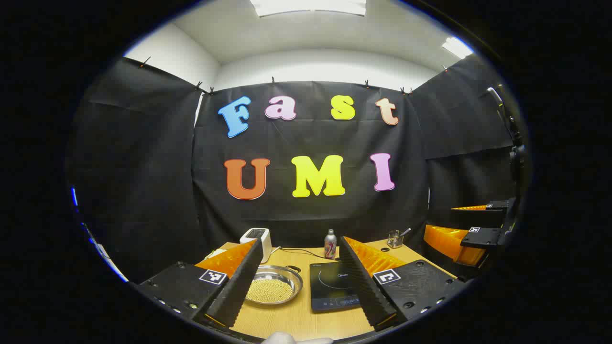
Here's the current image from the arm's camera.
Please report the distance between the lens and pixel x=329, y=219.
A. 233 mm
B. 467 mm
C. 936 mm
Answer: C
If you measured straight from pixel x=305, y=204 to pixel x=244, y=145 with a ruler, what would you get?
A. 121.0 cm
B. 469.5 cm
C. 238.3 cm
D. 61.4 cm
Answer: D
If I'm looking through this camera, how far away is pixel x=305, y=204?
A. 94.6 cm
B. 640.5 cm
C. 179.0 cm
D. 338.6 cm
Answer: A
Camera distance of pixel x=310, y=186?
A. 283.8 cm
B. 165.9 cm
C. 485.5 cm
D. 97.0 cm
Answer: D
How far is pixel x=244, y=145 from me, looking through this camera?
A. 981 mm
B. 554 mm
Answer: A
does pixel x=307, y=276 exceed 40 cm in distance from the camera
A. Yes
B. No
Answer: A
